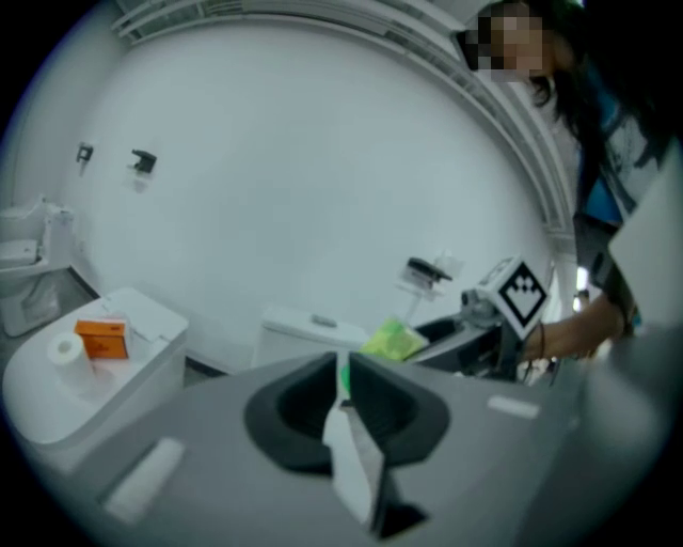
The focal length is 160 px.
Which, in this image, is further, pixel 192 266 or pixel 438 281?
pixel 438 281

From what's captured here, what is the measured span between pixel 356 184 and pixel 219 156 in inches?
28.03

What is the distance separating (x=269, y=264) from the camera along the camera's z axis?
2.363 feet

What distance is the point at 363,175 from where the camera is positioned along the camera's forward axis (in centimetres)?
73.8

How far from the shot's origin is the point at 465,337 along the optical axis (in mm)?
133

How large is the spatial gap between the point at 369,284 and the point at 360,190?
487mm

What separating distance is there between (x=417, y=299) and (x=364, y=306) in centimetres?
34.3

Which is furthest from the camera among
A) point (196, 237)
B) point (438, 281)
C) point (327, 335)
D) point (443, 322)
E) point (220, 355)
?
point (438, 281)

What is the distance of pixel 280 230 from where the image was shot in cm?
70.5

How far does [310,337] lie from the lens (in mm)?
437

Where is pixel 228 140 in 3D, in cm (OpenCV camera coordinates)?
(-56.9, -66.3, 56.4)

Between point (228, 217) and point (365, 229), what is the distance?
26.27 inches

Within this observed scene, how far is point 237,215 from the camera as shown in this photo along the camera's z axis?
2.134 feet

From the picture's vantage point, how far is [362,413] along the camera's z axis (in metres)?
0.08

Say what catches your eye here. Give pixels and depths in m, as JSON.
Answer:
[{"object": "dark-topped wall fixture", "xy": [429, 272], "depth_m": 0.877}]

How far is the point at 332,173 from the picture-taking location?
0.71 metres

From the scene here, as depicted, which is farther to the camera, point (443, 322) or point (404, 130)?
point (404, 130)

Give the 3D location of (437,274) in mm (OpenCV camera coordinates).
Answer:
(536, 6, 841)
